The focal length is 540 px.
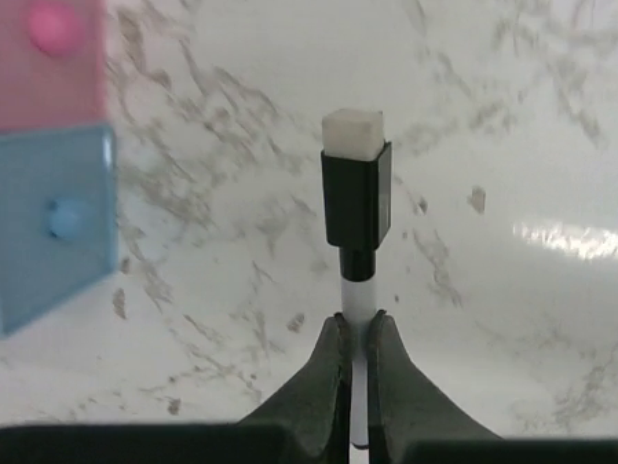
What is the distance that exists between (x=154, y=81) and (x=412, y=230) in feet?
0.437

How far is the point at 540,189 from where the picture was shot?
22.4cm

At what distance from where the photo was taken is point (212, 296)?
0.271 metres

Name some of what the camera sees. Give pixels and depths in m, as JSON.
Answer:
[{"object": "black-capped pen", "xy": [357, 192], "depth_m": 0.108}]

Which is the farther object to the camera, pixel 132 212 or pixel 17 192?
pixel 132 212

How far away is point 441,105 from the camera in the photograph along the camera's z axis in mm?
227

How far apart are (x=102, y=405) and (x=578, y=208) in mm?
262

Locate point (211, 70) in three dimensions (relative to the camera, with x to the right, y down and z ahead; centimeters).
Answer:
(-4.2, -7.0, 24.6)

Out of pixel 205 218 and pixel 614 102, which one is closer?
pixel 614 102

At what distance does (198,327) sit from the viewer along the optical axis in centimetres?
27.6

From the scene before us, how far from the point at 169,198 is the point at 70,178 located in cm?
4.3

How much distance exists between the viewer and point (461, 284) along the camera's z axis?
24.1cm

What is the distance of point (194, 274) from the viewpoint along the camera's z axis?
0.886 feet

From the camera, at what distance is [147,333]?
0.930ft

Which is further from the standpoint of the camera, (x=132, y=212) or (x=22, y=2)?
(x=132, y=212)

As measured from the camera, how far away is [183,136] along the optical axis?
0.256 meters

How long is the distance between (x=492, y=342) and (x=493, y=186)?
7.3 centimetres

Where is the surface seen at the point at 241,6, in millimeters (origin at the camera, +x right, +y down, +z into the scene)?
(-28, -95, 237)
